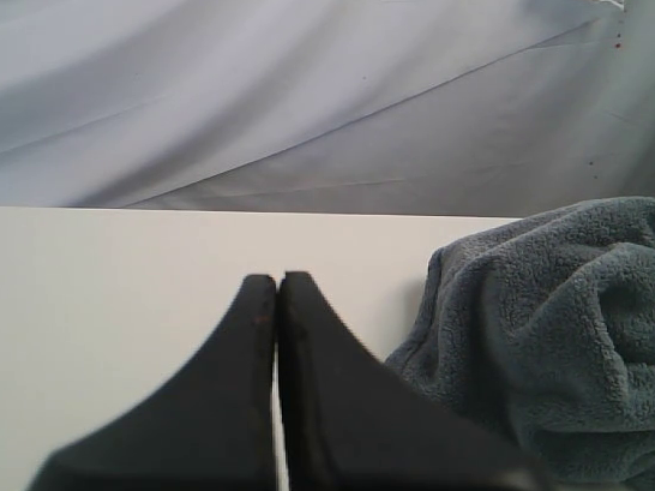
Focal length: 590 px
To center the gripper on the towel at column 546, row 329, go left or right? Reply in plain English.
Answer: Relative to the end effector, the towel at column 546, row 329 falls on the right.
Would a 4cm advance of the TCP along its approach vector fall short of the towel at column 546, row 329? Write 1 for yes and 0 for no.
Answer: 1
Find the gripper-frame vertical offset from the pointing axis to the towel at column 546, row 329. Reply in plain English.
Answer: The gripper's vertical error to the towel at column 546, row 329, expressed in its own frame, is 5.5cm down.
